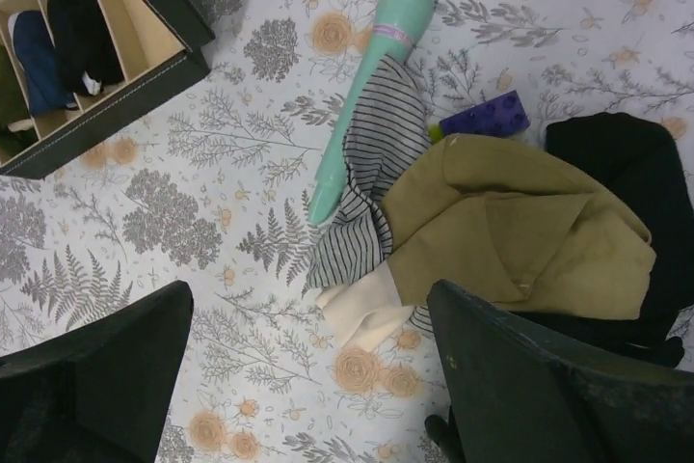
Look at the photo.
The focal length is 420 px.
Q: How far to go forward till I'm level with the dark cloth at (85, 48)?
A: The remaining forward travel before the fingers are even with the dark cloth at (85, 48) is 32.3 cm.
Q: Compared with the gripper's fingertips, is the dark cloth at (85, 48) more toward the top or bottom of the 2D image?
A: The dark cloth at (85, 48) is nearer the top of the 2D image than the gripper's fingertips.
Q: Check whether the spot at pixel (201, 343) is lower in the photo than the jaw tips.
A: Yes.
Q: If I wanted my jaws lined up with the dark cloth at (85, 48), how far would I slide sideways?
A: Relative to the jaws, the side-to-side position of the dark cloth at (85, 48) is 22.4 cm left.
